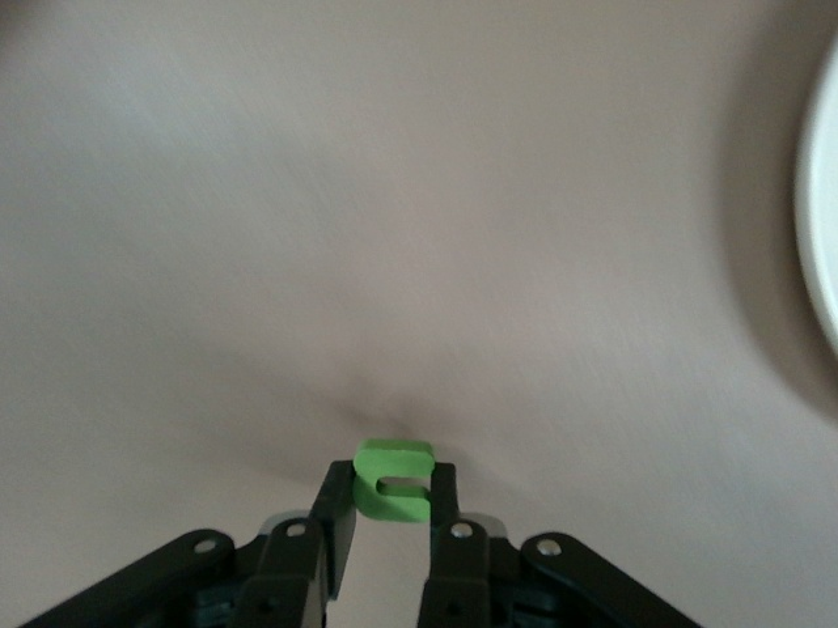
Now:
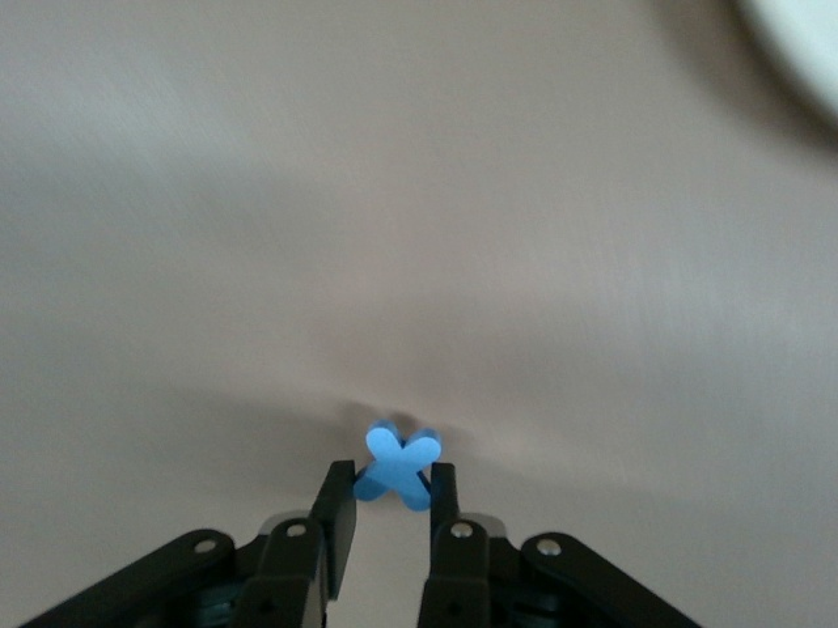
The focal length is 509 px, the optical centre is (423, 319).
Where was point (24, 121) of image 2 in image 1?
[161, 276]
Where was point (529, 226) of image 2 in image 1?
[585, 450]
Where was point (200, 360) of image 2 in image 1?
[265, 510]
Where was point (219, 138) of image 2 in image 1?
[326, 322]
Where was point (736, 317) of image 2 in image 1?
[761, 565]
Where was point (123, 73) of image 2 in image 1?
[255, 253]
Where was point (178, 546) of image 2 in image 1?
on the gripper
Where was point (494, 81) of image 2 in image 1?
[579, 320]
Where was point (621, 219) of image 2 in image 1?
[669, 458]
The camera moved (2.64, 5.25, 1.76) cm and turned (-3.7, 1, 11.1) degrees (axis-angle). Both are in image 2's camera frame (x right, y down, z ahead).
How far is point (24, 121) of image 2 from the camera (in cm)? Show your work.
In image 1: (161, 276)
Lens distortion: small
With the camera's turn undone = (161, 276) rotated by (3.7, -1, -11.1) degrees = (142, 295)
Parallax in y = 295 - 121 = 174 px
Pixels from centre = 295 - 319 = -24 px
Depth = (focal length * move down - pixels from centre * move ahead) / parallax = (509 * 5.25 - (-24) * 1.76) / 174 = (2672.25 - (-42.24)) / 174 = 2714.49 / 174 = 15.6 cm
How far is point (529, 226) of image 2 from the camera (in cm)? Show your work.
In image 1: (585, 450)
Lens distortion: small
With the camera's turn undone = (585, 450) rotated by (3.7, -1, -11.1) degrees = (592, 383)
Parallax in y = 383 - 226 = 157 px
Pixels from centre = 383 - 319 = 64 px
Depth = (focal length * move down - pixels from centre * move ahead) / parallax = (509 * 5.25 - 64 * 1.76) / 157 = (2672.25 - 112.64) / 157 = 2559.61 / 157 = 16.3 cm
